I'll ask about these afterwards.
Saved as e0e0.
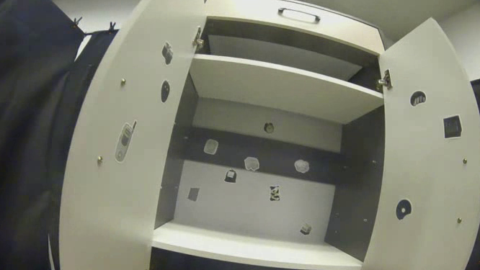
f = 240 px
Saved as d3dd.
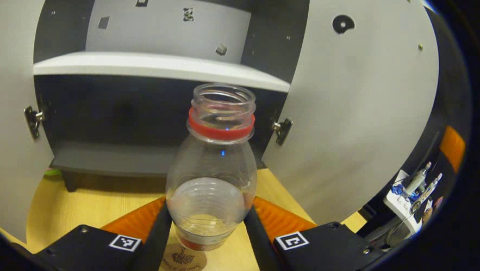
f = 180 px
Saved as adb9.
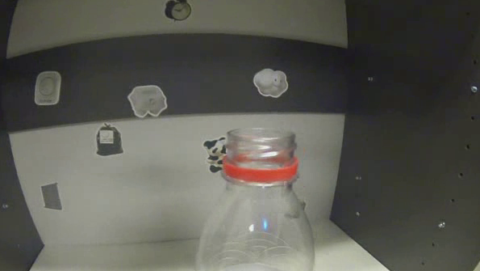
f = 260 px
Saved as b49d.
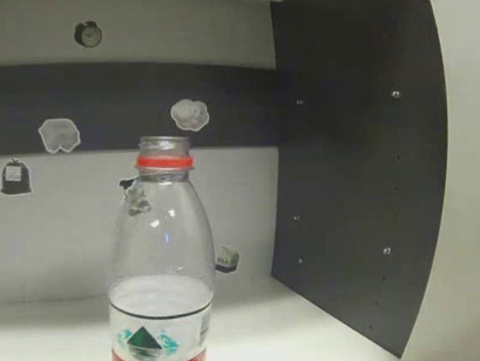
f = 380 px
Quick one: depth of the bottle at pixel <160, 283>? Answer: ~185 millimeters
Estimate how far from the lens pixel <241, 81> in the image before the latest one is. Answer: ~344 millimeters
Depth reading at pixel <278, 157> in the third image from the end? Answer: ~357 millimeters
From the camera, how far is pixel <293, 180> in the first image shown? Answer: ~719 millimeters
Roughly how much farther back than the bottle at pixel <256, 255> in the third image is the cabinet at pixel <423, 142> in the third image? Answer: ~154 millimeters
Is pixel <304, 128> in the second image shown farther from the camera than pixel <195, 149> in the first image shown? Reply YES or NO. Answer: NO
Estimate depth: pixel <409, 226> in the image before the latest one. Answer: ~249 millimeters
